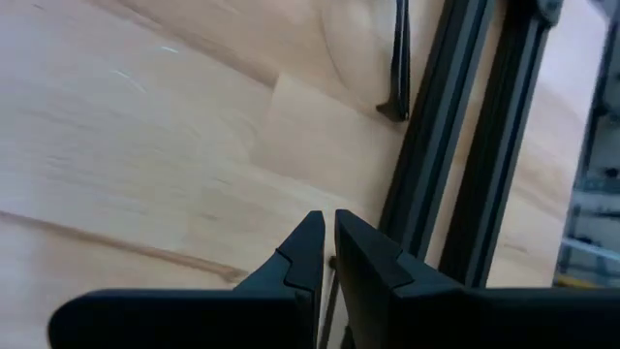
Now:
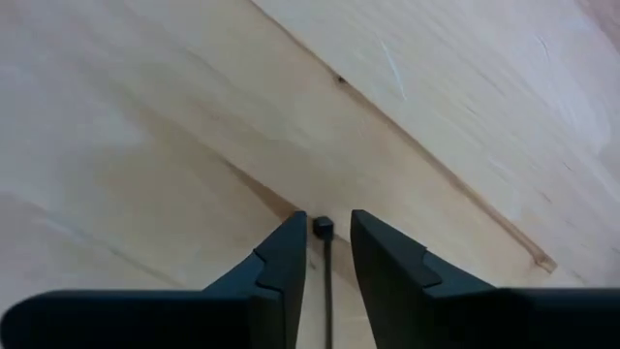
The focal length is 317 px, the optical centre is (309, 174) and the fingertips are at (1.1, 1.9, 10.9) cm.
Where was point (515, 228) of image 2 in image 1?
[182, 255]
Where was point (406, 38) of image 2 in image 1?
out of view
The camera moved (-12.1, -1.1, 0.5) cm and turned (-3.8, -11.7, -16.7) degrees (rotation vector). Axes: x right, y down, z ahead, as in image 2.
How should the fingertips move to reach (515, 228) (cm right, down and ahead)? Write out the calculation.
Match in image 1: (182, 255)
Lens distortion: small
Without the rotation = (182, 255) rotated by (3.8, 11.7, 16.7) degrees = (239, 201)
Shift in x = 239 − 515 = -276 px
Pixels from centre = 239 − 309 = -70 px
Depth = (focal length × move right − pixels from centre × move ahead) ÷ shift = (317 × (-12.1) − (-70) × 0.5) ÷ (-276) = (-3835.7 − (-35)) ÷ (-276) = -3800.7 ÷ (-276) = 13.8 cm
Right of the camera = (x − centre x) × depth ÷ focal length = (515 − 309) × 13.8 ÷ 317 = 9.0 cm
Down from the camera = (y − centre y) × depth ÷ focal length = (228 − 174) × 13.8 ÷ 317 = 2.4 cm
Offset = (right, down, depth) − fingertips = (9.0, 2.4, 13.8) − (1.1, 1.9, 10.9) = (7.9, 0.5, 2.9) cm
If I closed now, would that point be between the fingertips? no
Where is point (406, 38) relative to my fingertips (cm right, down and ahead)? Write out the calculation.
Match in image 1: out of view, so can't triangulate
Estimated depth ≈ 11.0 cm
Right of the camera = (x − centre x) × depth ÷ focal length = (406 − 309) × 11.0 ÷ 317 = 3.4 cm
Down from the camera = (y − centre y) × depth ÷ focal length = (38 − 174) × 11.0 ÷ 317 = -4.7 cm
Offset = (right, down, depth) − fingertips = (3.4, -4.7, 11.0) − (1.1, 1.9, 10.9) = (2.3, -6.6, 0.1) cm
If I closed now, would that point be between the fingertips? no
